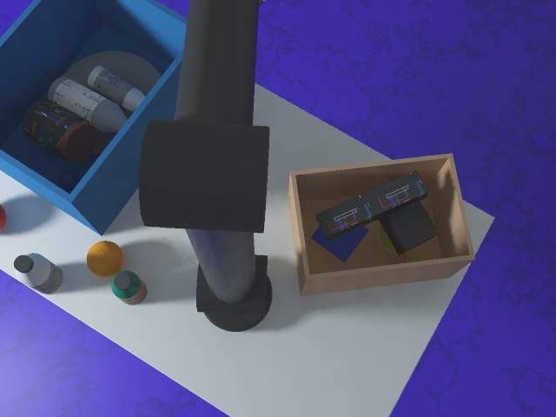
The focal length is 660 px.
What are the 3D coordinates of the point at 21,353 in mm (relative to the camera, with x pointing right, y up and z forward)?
(-790, -445, 2049)

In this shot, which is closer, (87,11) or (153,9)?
(153,9)

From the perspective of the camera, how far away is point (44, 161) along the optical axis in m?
1.371

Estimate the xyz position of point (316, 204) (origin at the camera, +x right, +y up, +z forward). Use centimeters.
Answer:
(7.9, 0.8, 135.4)

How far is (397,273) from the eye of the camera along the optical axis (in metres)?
1.191

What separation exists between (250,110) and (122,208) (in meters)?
0.719

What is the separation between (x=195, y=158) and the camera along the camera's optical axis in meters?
0.612

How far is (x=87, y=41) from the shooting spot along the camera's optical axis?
144.8 centimetres

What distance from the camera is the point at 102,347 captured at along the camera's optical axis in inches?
81.06

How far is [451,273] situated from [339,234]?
0.245 metres

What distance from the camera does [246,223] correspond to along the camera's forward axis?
0.633 m

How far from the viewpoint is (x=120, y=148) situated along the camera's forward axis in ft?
3.852

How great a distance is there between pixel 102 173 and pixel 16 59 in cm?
30.8

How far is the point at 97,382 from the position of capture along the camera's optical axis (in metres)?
2.027

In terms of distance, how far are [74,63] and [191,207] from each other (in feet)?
3.104

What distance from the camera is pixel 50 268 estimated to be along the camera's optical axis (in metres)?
1.216

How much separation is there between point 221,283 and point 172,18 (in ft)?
1.794

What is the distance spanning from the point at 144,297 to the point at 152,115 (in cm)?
35.1

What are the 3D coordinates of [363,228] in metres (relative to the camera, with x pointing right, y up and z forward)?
(0.173, -0.039, 1.337)
